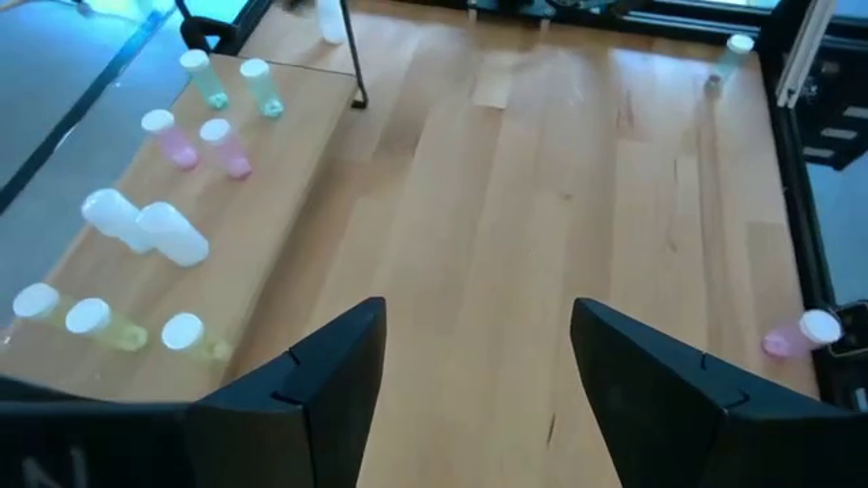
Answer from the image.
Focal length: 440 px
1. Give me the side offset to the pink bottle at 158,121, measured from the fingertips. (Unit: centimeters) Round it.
Left 27 centimeters.
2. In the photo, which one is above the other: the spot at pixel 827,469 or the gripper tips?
The gripper tips.
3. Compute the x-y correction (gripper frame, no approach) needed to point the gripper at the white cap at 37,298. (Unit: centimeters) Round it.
Left 31 centimeters, down 9 centimeters.
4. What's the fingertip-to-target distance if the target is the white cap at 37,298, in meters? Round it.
0.38 meters.
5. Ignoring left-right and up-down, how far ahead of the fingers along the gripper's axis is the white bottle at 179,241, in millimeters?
255 millimeters.
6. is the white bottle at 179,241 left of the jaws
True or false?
True.
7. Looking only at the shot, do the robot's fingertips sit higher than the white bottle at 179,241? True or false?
False.
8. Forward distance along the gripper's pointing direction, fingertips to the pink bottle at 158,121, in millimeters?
328 millimeters.
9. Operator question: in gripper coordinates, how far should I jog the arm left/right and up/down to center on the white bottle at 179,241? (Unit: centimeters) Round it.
Left 23 centimeters, down 7 centimeters.
